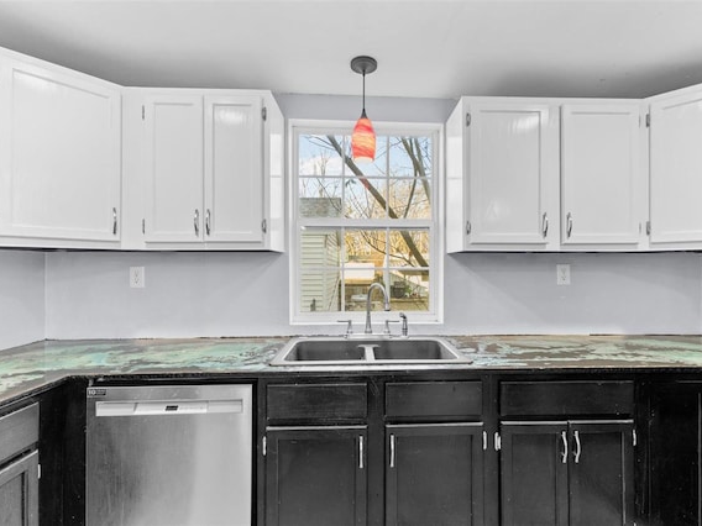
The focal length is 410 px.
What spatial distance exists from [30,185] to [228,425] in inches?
51.9

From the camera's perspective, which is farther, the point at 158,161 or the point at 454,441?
the point at 158,161

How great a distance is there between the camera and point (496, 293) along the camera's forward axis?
2.47 m

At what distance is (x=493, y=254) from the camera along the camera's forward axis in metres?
2.46

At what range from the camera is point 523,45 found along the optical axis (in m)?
1.91

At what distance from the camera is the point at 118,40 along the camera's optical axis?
1.94m

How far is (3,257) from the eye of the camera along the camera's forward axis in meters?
2.13

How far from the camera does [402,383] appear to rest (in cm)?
172

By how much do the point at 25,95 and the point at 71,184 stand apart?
386 mm

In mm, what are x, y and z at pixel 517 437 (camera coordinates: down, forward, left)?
(731, 1704, -696)

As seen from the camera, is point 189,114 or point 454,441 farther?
point 189,114

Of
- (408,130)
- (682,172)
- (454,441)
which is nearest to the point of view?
(454,441)

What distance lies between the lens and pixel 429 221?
2527 millimetres

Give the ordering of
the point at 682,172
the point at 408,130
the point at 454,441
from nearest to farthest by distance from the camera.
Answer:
the point at 454,441 < the point at 682,172 < the point at 408,130

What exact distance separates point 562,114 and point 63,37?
242cm

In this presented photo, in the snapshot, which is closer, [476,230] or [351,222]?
[476,230]

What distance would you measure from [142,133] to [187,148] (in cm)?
23

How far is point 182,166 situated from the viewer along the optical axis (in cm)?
209

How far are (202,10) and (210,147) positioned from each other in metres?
0.60

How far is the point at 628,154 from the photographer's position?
210cm

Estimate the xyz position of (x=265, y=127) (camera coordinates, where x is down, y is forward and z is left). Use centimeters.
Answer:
(-68, 211, 43)

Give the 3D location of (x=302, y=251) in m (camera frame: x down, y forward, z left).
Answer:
(-0.07, 2.53, 0.29)

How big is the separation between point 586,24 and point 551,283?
1.38m
